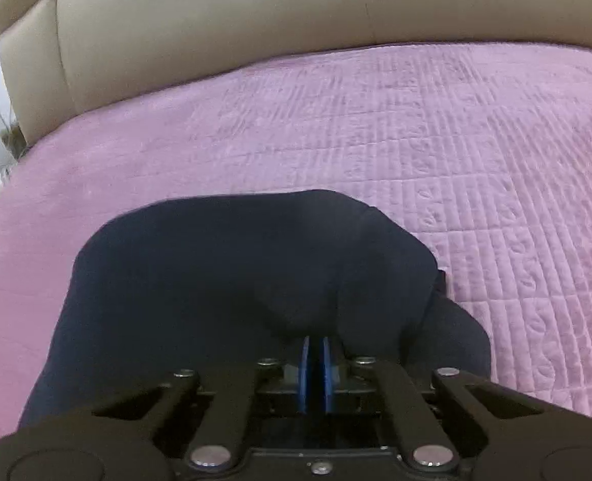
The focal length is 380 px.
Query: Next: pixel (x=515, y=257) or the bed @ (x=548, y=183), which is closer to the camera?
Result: pixel (x=515, y=257)
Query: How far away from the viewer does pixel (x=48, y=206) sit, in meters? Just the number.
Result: 0.542
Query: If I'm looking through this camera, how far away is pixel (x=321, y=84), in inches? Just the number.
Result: 21.5
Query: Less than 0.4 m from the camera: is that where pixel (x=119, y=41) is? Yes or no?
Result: no
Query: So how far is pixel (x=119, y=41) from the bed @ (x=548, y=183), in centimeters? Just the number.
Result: 80.5
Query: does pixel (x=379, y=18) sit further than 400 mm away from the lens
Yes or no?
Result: yes
